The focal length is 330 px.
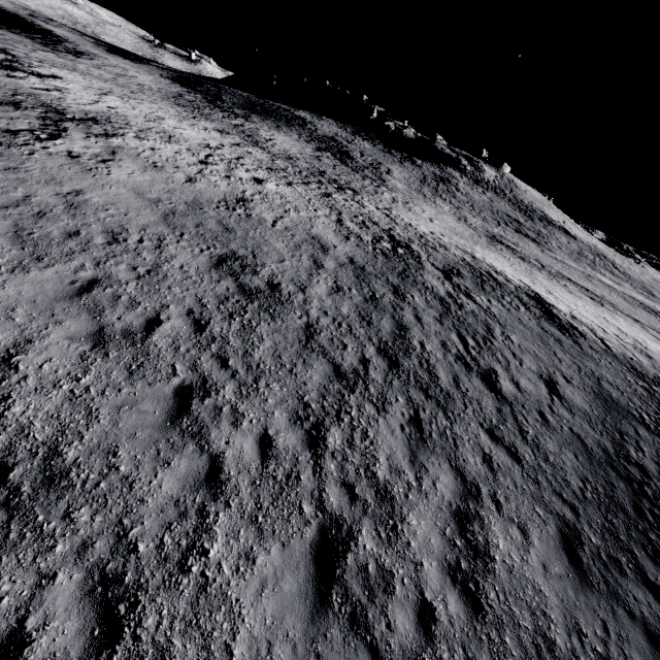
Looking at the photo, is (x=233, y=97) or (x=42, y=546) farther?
(x=233, y=97)

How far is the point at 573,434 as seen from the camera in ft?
34.6

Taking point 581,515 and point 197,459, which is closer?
point 197,459

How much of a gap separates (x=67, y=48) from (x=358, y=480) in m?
69.3

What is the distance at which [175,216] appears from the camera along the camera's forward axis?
12477 mm

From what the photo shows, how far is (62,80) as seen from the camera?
22.5 meters

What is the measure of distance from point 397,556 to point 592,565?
4.78 metres

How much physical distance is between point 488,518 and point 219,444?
6106 mm

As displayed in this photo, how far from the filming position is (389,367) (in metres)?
10.2

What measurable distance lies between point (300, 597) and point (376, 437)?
11.8ft

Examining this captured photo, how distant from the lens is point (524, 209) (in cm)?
6831

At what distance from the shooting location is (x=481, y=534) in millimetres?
7020

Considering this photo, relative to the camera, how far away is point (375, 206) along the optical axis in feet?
93.0

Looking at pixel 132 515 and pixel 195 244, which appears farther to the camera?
pixel 195 244

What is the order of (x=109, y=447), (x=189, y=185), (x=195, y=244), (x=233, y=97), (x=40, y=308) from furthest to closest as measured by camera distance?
(x=233, y=97), (x=189, y=185), (x=195, y=244), (x=40, y=308), (x=109, y=447)

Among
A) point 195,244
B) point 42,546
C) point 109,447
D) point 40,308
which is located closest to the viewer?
point 42,546

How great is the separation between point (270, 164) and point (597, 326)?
84.2 feet

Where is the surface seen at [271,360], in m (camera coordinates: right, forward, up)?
(-1.53, 8.66, -0.80)

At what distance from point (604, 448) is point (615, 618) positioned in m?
5.35

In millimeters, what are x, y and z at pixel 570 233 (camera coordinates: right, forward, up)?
(49163, 67375, 19686)

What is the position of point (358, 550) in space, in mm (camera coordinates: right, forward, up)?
(518, 6027, -4021)

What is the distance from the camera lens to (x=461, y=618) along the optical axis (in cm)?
577

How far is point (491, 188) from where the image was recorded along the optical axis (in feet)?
235
